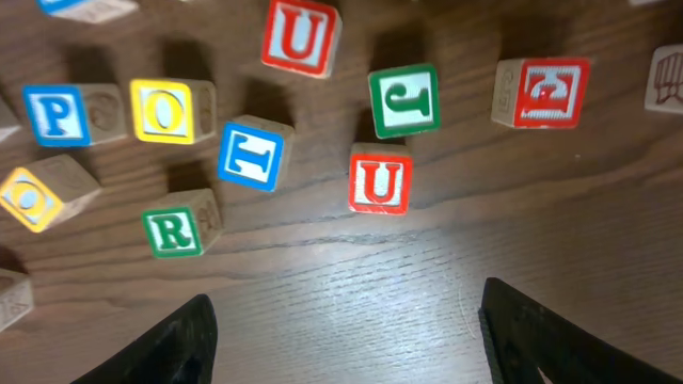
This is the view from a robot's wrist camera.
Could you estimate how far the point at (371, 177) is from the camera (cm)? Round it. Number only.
17
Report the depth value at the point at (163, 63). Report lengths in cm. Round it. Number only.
19
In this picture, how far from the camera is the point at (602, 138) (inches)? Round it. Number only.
7
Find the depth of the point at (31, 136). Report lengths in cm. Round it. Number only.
21
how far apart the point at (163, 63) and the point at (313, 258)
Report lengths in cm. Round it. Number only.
14
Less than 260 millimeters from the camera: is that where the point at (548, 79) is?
yes
